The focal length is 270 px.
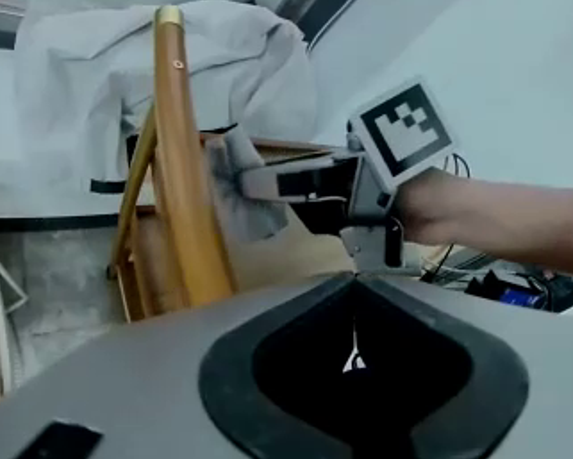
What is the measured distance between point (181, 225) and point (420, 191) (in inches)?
6.52

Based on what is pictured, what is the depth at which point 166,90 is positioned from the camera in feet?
0.565

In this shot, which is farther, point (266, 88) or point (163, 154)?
point (266, 88)

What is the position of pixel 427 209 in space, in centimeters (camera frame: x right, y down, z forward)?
(10.8, -1.1, 19.2)

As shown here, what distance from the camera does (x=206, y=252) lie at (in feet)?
0.528

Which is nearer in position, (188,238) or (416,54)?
(188,238)

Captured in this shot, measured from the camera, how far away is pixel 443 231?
0.656 feet

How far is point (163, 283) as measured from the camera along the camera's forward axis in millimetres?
443

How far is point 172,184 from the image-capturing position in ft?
0.536

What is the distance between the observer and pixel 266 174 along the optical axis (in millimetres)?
229

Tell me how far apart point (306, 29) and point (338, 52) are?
0.497ft

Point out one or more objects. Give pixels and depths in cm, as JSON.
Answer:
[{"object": "cloth", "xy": [240, 190], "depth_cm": 25.5}]

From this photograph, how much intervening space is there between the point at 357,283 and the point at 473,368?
0.053 metres

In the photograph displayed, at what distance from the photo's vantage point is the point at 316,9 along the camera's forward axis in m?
0.617

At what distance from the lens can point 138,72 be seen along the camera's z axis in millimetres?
434

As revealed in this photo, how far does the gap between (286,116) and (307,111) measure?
0.216ft

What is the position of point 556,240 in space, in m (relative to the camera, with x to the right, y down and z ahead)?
(0.202, 0.025, 0.151)

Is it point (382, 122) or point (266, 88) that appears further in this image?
point (266, 88)
